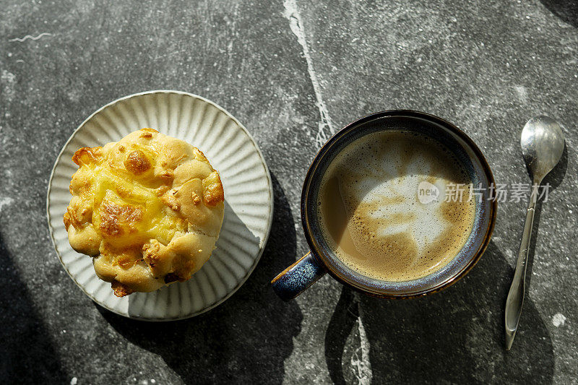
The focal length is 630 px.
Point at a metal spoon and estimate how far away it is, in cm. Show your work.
Position in the image: (537, 164)
Endpoints: (507, 348), (546, 116)
Size in the image = sqrt((546 - 507)**2 + (348 - 116)**2) = 235 px
Real size ~ 14.8 cm
Distance = focal length * real size / size in the image = 630 * 14.8 / 235 = 39.7 cm
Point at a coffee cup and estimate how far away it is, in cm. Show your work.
Position in the image: (393, 207)
Endpoints: (272, 283), (482, 155)
Size in the image = sqrt((482 - 272)**2 + (283 - 155)**2) = 246 px
Real size ~ 13.6 cm
Distance = focal length * real size / size in the image = 630 * 13.6 / 246 = 34.8 cm
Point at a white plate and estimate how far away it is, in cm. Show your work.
Position in the image: (237, 201)
Endpoints: (163, 90), (187, 316)
Size in the image = sqrt((187 - 163)**2 + (316 - 90)**2) = 227 px
Real size ~ 13.7 cm
Distance = focal length * real size / size in the image = 630 * 13.7 / 227 = 38.0 cm
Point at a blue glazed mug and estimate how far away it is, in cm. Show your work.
Position in the image: (355, 279)
Endpoints: (273, 287), (479, 151)
Size in the image = sqrt((479 - 273)**2 + (287 - 151)**2) = 247 px
Real size ~ 13.3 cm
Distance = focal length * real size / size in the image = 630 * 13.3 / 247 = 33.9 cm
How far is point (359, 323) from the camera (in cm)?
39.5
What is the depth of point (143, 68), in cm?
41.9
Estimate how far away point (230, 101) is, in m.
0.41
